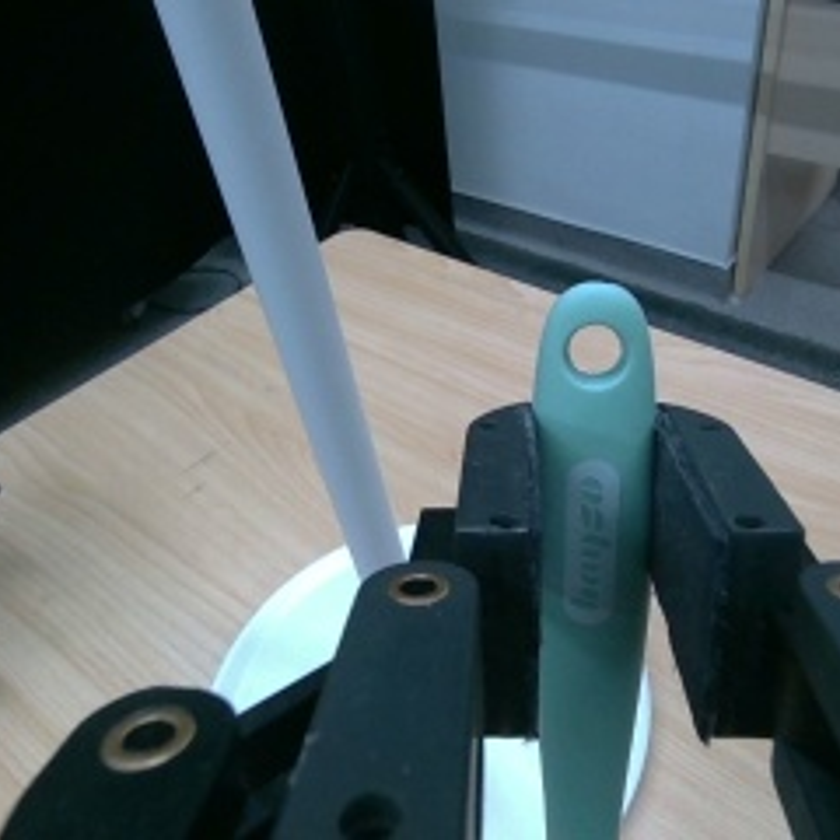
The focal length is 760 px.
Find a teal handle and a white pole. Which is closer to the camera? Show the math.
Teal handle: pixel (593, 407), depth: about 9.7 cm
White pole: pixel (236, 134), depth: about 16.9 cm
Comparison: 9.7 < 16.9
Closer: teal handle
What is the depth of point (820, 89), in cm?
130.7
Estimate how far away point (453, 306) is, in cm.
61.5
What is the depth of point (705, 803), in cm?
32.2
